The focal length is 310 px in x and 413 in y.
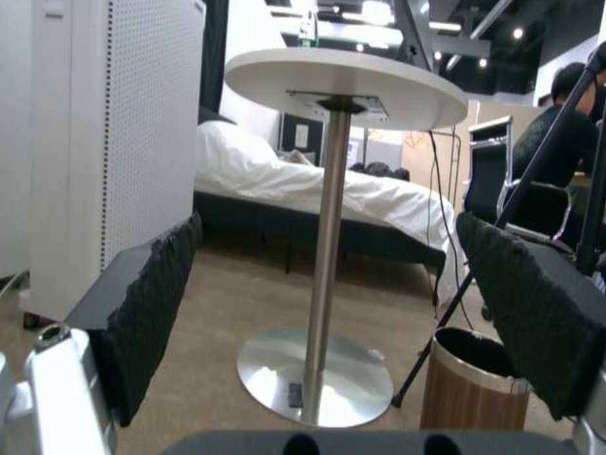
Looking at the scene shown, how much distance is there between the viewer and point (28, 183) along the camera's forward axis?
1345mm

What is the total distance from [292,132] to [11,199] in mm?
3532

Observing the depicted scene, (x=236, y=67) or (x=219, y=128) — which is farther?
(x=219, y=128)

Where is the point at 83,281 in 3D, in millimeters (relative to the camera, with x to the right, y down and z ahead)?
(-714, 131, 1016)

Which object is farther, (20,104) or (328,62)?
(20,104)

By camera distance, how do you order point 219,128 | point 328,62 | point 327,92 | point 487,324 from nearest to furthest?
point 328,62 < point 327,92 < point 487,324 < point 219,128

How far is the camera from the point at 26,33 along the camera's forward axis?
4.165 feet

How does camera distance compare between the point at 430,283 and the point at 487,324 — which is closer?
the point at 487,324

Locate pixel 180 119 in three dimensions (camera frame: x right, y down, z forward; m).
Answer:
(-0.511, -0.338, 1.307)

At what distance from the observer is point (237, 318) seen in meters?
1.413

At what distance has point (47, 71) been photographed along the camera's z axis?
0.983 metres

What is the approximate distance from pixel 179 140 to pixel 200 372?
72.3cm

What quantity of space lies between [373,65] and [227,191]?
1.678 m

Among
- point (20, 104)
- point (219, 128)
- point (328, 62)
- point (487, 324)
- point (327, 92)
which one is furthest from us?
point (219, 128)

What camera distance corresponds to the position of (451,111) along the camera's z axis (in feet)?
2.836

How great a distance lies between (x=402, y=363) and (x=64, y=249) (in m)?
1.248

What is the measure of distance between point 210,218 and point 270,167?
0.529 m

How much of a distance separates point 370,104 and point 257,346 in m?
0.761

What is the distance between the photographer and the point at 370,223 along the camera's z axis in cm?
207.9

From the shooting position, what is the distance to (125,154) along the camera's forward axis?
1048 millimetres

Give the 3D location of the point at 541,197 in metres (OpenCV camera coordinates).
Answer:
(1.396, -0.132, 1.800)

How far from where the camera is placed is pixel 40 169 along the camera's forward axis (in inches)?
40.16

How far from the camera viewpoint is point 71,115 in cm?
97.5
